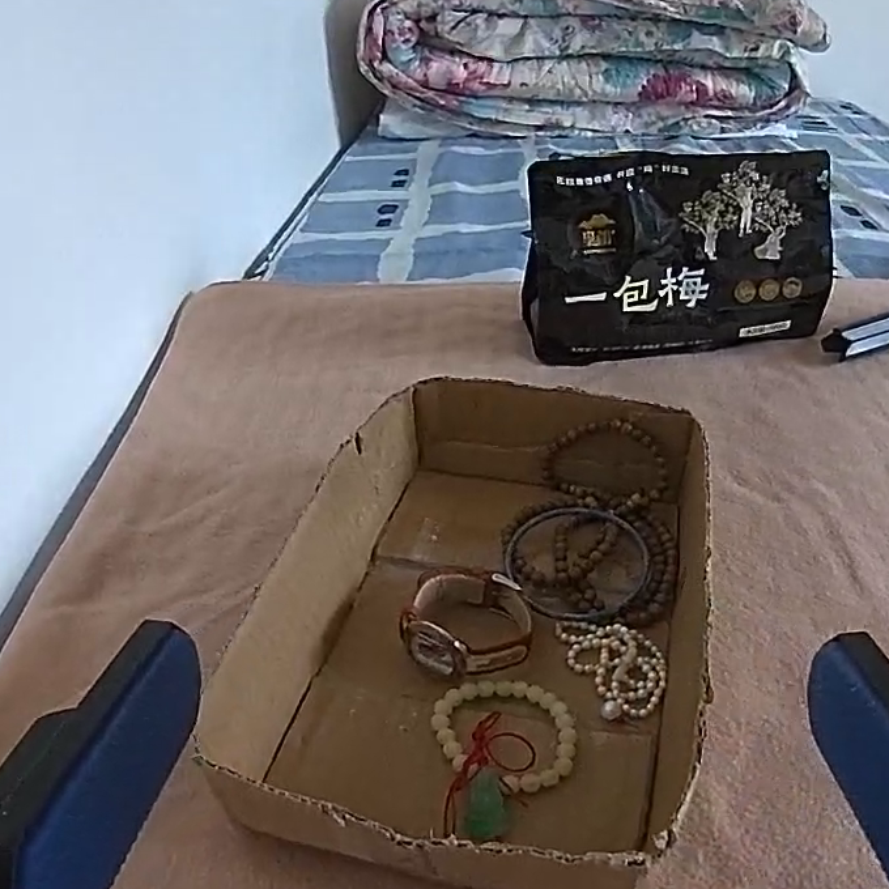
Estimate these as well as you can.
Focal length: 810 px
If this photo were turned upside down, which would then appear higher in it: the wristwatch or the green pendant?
The green pendant
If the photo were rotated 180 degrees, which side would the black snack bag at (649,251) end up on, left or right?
Left
